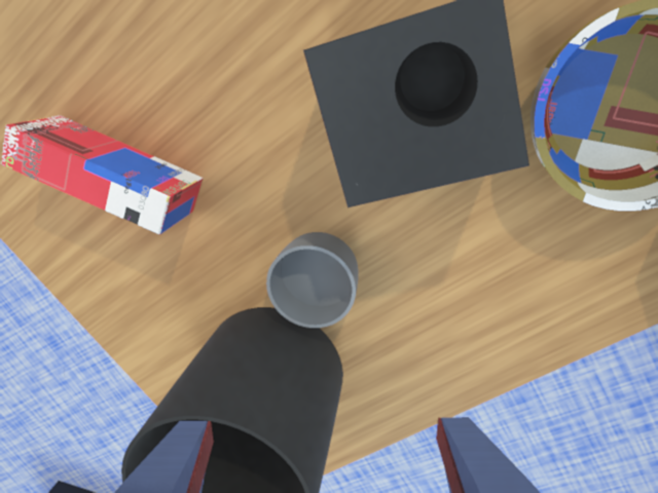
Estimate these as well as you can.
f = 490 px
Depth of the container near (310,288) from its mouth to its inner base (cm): 2 cm
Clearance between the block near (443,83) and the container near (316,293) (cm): 4 cm
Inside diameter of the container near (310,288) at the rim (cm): 4 cm
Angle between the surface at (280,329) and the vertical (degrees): 1 degree
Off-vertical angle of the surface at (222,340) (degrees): 1 degree
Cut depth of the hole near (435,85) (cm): 5 cm
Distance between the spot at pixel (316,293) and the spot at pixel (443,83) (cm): 12 cm
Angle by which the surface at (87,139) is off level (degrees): 90 degrees
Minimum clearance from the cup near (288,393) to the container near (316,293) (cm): 1 cm
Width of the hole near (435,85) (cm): 3 cm
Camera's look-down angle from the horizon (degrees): 67 degrees
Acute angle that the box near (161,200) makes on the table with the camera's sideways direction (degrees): 22 degrees
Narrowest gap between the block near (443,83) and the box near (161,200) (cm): 8 cm
